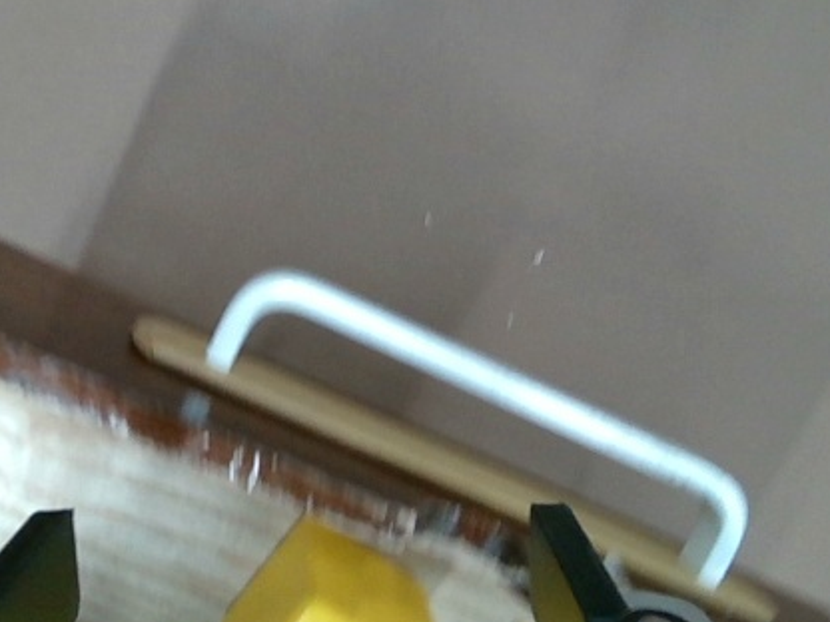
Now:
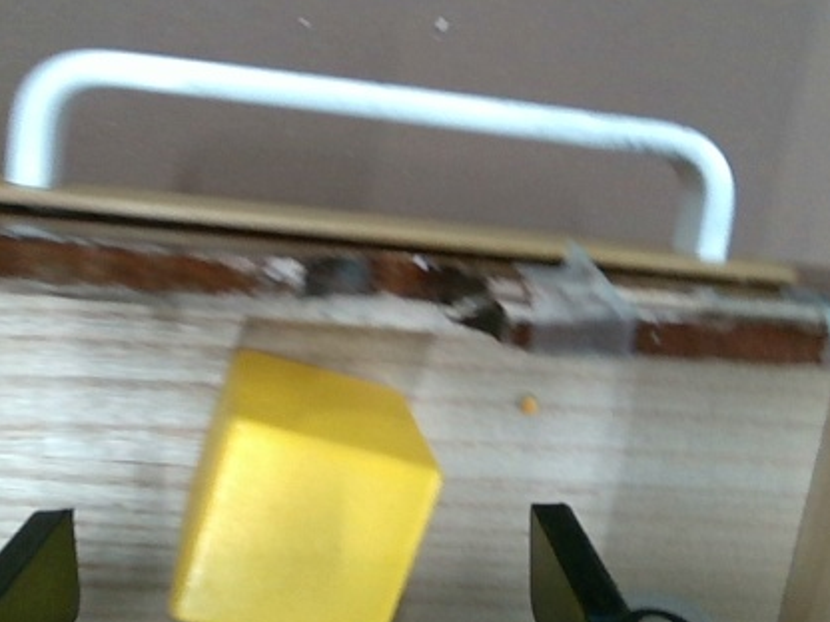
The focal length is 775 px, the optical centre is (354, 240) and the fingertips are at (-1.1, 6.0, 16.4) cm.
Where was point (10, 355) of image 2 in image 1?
[132, 458]
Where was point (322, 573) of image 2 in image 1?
out of view
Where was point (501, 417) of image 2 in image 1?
out of view
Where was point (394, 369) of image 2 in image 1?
[425, 566]
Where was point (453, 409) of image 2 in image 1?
[461, 613]
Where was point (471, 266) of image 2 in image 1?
[533, 545]
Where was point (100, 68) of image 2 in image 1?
[297, 295]
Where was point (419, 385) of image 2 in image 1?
[441, 586]
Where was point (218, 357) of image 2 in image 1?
[292, 513]
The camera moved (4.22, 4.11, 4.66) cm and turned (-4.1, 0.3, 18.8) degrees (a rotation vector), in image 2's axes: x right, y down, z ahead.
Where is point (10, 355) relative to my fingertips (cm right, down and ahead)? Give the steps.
Match in image 1: (132, 458)
Lens distortion: small
With the camera's turn undone = (132, 458) rotated by (4.1, -0.3, -18.8) degrees = (204, 459)
Disparity in x = 204 - 10 = 194 px
Pixels from centre = 204 - 354 = -150 px
Depth = (focal length × move right - pixels from centre × move ahead) / disparity = (775 × 4.22 - (-150) × 4.66) / 194 = (3270.5 - (-699)) / 194 = 3969.5 / 194 = 20.5 cm
Right of the camera = (x - centre x) × depth / focal length = (10 - 354) × 20.5 / 775 = -9.1 cm
Down from the camera = (y - centre y) × depth / focal length = (355 - 240) × 20.5 / 775 = 3.0 cm
From the fingertips = (right, down, depth) - fingertips = (-9.1, 3.0, 20.5) - (-1.1, 6.0, 16.4) = (-8.0, -3.0, 4.1) cm
If I closed now, would that point be between the fingertips? no
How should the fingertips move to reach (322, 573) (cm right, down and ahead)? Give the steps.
Match in image 1: out of view, so can't triangulate
Depth by eye ≈ 17.1 cm
Right of the camera = (x - centre x) × depth / focal length = (322 - 354) × 17.1 / 775 = -0.7 cm
Down from the camera = (y - centre y) × depth / focal length = (573 - 240) × 17.1 / 775 = 7.3 cm
From the fingertips = (right, down, depth) - fingertips = (-0.7, 7.3, 17.1) - (-1.1, 6.0, 16.4) = (0.4, 1.3, 0.7) cm
If I closed now, would that point be between the fingertips? maybe
